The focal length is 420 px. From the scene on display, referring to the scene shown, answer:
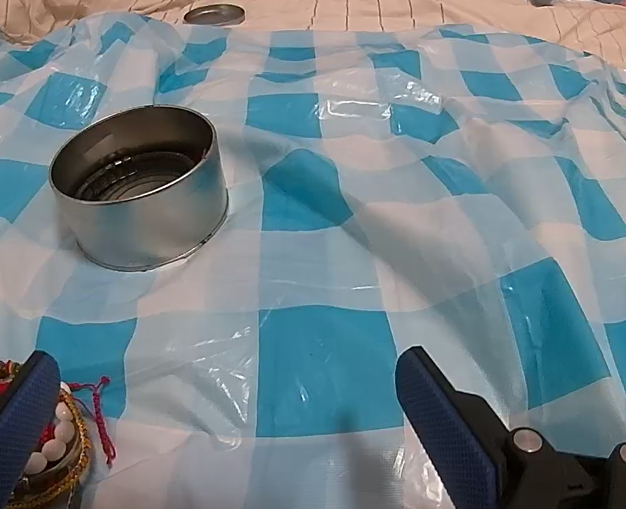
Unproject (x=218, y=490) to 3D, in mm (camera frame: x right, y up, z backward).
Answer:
(-29, -82, -127)

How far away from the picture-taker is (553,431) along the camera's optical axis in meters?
0.130

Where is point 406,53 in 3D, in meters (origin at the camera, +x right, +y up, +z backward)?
(0.102, 0.198, -0.387)

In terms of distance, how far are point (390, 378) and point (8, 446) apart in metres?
0.134

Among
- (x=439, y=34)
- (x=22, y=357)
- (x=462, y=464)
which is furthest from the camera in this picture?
(x=439, y=34)

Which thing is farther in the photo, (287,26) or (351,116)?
(287,26)

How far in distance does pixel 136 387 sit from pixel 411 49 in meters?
0.422

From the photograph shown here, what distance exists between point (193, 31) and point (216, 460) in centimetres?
53.0

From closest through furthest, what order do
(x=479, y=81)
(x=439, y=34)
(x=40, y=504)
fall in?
(x=40, y=504)
(x=479, y=81)
(x=439, y=34)

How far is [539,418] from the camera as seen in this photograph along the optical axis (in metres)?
0.137

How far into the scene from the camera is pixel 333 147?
279 mm

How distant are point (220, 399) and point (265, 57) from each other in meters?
0.407

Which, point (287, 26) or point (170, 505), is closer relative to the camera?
point (170, 505)

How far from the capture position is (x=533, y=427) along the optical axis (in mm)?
137

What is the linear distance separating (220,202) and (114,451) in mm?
143

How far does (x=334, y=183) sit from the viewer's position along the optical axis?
0.713 ft

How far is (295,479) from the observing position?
5.20 inches

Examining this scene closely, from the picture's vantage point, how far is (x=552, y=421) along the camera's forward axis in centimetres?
13.2

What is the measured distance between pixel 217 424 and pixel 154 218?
0.103 m

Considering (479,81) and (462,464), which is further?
(479,81)

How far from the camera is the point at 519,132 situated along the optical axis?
10.45 inches

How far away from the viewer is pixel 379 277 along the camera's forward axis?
0.196 m

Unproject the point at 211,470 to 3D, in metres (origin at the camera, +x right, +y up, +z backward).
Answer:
(-0.033, -0.078, -0.134)
